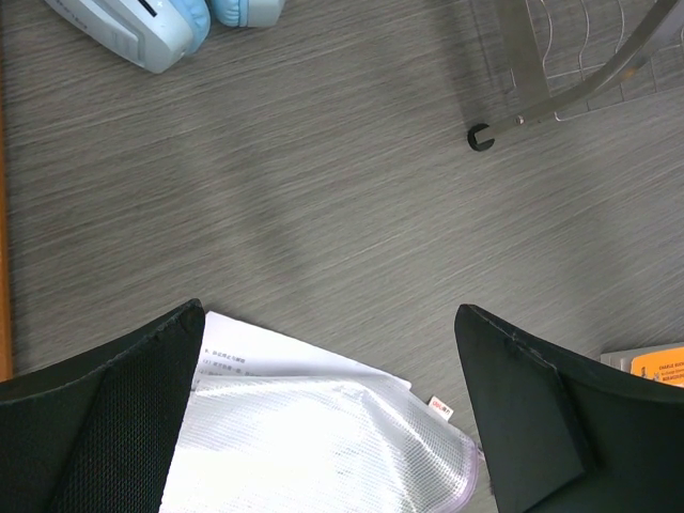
Ranking the point at <393, 472> and the point at <626, 55> by distance from the camera, which comes out farther?
Answer:
The point at <393, 472> is more distant.
Quick one: depth of the table at pixel <321, 160> in mm? A rough figure will do.
Answer:
The depth is 333 millimeters.
What's the range from the camera to the point at <234, 280> in mm? A rough figure will do.
Answer:
Its depth is about 317 millimeters.
How much farther from the camera is the point at <312, 138> than the point at <143, 484> in mm? A rough figure will do.
Answer:
The point at <312, 138> is 229 millimeters farther back.
